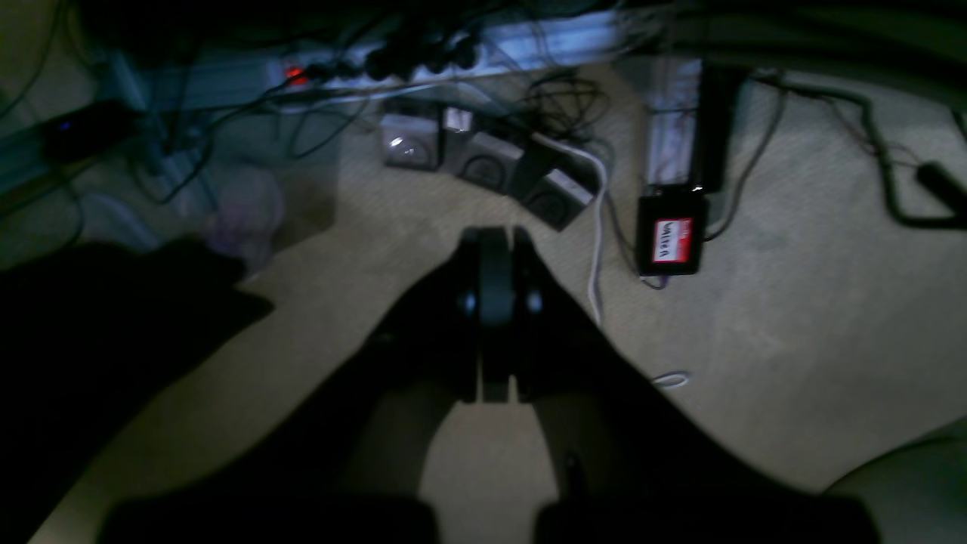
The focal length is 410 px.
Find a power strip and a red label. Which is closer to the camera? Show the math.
Power strip: pixel (423, 56), depth ~ 58.6 cm
Red label: pixel (671, 242), depth ~ 70.8 cm
Comparison: 58.6 < 70.8
Answer: power strip
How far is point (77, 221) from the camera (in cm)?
89.4
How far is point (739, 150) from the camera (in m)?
0.713
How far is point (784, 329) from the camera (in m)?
0.863
